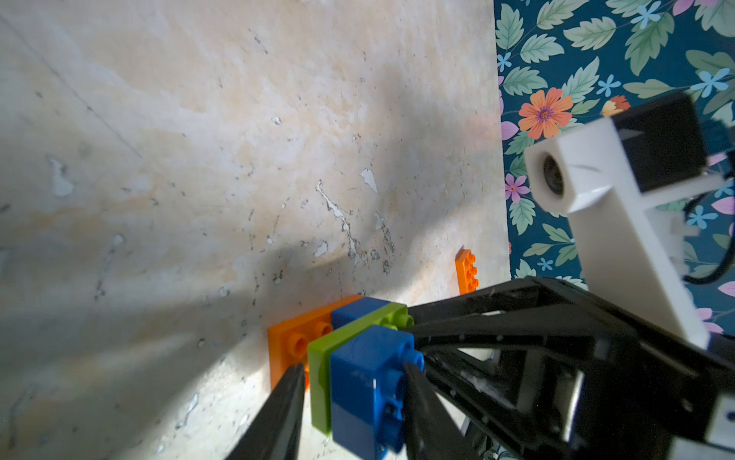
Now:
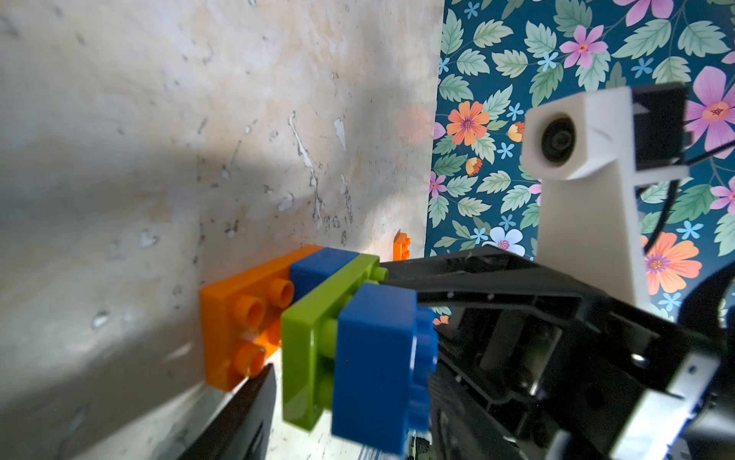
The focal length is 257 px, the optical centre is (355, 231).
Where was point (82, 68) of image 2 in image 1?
[184, 207]
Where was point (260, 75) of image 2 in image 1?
[289, 166]
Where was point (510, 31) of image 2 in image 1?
[584, 0]
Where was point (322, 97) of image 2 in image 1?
[346, 158]
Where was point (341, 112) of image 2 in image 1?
[368, 162]
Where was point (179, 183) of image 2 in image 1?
[239, 254]
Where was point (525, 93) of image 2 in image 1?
[618, 61]
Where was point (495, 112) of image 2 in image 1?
[579, 93]
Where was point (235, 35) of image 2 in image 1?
[268, 148]
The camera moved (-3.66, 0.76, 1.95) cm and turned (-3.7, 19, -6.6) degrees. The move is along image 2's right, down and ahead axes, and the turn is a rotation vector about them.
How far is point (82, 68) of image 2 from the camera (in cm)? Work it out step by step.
Same point in image 1: (184, 207)
Lens distortion: small, but non-square pixels can throw off triangulation
Depth by eye: about 5.2 cm
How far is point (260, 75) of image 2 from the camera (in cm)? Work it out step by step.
Same point in image 1: (289, 166)
Lens distortion: small, but non-square pixels can throw off triangulation
Depth by eye: about 9.5 cm
